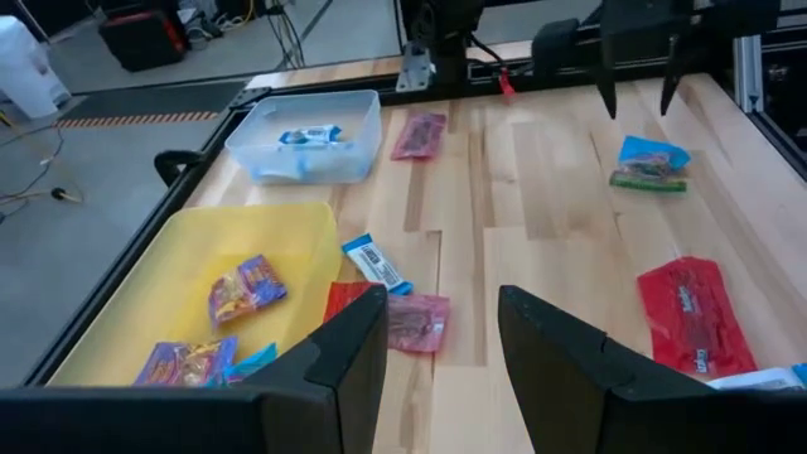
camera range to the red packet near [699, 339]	304 millimeters
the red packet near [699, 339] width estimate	68 millimeters
